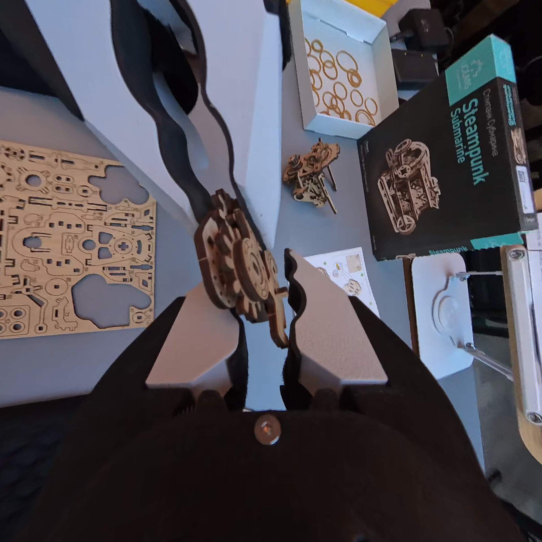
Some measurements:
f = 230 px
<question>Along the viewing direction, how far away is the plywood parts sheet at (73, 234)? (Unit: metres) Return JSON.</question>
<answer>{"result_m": 0.207}</answer>
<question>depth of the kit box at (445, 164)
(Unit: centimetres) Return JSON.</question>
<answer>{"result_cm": 25.7}</answer>
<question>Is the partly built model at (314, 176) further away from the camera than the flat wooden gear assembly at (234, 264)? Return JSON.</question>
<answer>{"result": true}</answer>
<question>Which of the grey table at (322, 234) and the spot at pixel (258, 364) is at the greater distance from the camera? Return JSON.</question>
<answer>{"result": "grey table at (322, 234)"}</answer>
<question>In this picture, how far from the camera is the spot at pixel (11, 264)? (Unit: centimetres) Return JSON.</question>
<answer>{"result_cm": 18.9}</answer>
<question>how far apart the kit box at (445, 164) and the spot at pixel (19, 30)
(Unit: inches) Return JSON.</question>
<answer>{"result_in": 13.2}</answer>
